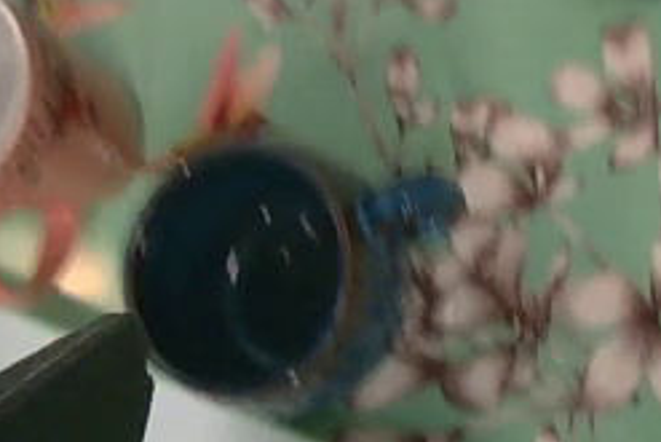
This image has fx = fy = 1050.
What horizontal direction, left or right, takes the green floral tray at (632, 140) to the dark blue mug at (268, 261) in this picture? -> Left
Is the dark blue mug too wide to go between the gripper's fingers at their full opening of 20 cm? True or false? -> False
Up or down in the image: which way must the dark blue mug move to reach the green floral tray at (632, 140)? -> Up
